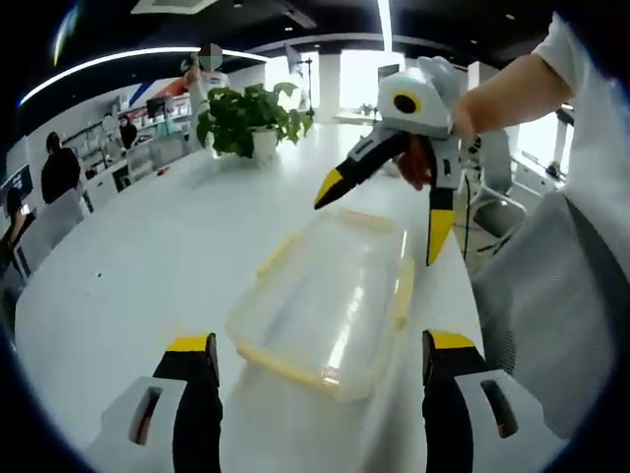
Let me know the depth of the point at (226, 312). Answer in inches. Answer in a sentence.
The distance from the camera to the point at (226, 312) is 8.0 in.
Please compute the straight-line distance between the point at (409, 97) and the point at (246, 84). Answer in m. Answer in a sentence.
The distance separating the point at (409, 97) and the point at (246, 84) is roughly 6.331 m.
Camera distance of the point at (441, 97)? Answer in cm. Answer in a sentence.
From where the picture was taken, the point at (441, 97) is about 13.8 cm away.
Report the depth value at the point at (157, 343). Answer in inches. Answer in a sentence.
In this image, the depth of the point at (157, 343) is roughly 6.1 in.
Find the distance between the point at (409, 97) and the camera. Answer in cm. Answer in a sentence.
Along the camera's viewing axis, the point at (409, 97) is 14.4 cm out.
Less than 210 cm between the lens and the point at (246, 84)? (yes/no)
No
